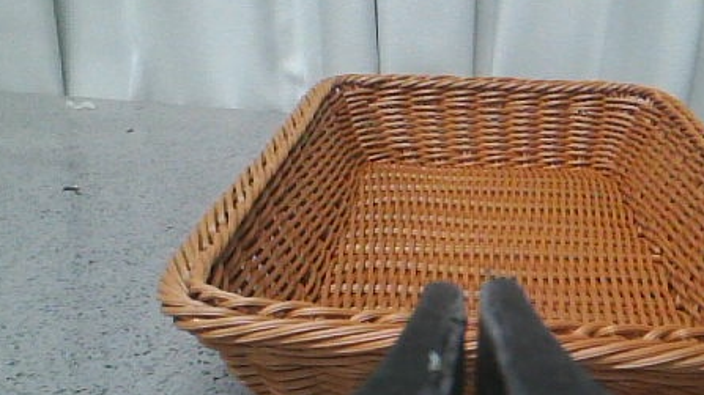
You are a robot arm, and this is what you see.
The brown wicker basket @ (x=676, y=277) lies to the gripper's right.
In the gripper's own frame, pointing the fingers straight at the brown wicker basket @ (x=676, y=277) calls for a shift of 10.5 cm to the right and 11.9 cm down.
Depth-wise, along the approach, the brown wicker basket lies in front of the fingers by 23.7 cm.
